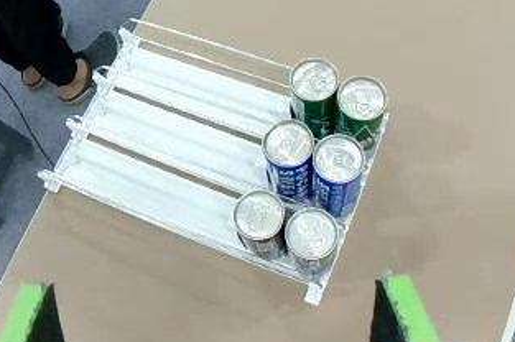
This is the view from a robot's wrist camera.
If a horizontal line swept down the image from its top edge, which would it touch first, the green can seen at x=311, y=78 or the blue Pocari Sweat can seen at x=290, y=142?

the green can

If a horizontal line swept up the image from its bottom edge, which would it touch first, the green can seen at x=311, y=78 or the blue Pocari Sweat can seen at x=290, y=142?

the blue Pocari Sweat can

